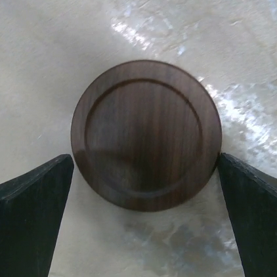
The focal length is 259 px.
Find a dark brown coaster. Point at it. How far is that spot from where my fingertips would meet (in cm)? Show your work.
Where the fingertips would meet: at (144, 160), depth ≈ 14.9 cm
Dark brown coaster: at (145, 135), depth ≈ 15.2 cm
Ahead = object depth - fingertip depth = 15.2 - 14.9 = 0.3 cm
Right of the fingertips ≈ 0.1 cm
Down from the fingertips ≈ -1.4 cm
Total distance = √(ahead² + right² + down²) = √(0.3² + 0.1² + (-1.4)²) = 1.4 cm
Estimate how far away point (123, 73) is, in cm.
15.1
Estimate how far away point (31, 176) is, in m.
0.106
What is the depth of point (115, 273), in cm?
16.6
